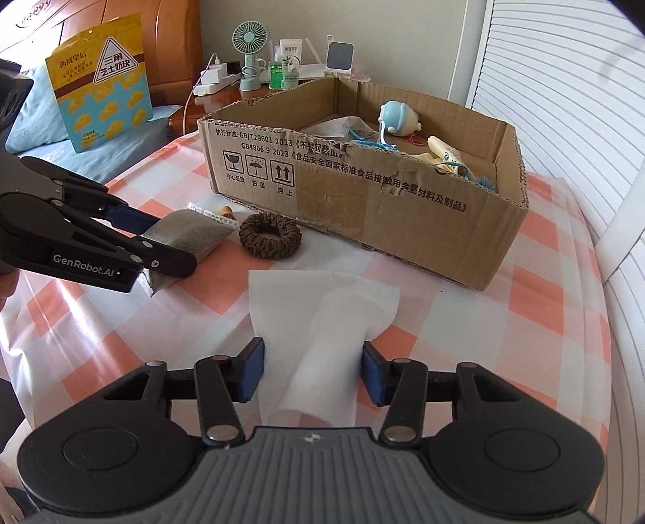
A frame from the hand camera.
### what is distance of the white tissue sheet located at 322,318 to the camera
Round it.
Approximately 15 centimeters.

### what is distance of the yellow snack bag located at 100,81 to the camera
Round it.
Approximately 46 centimeters.

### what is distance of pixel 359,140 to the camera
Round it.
Approximately 24 centimeters.

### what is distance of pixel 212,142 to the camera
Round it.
Approximately 22 centimeters.

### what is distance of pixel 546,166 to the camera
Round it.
Approximately 41 centimeters.

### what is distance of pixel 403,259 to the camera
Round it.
Approximately 21 centimeters.

